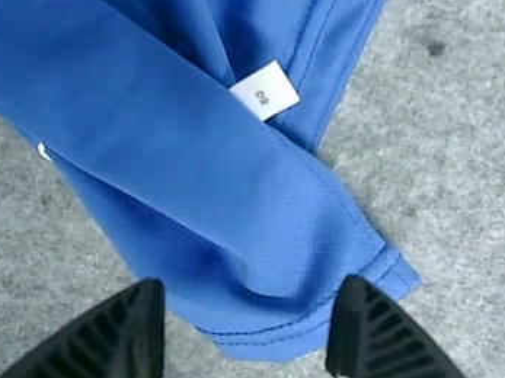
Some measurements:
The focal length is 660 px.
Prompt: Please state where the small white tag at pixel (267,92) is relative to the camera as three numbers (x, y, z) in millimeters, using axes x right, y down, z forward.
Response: (14, -28, 217)

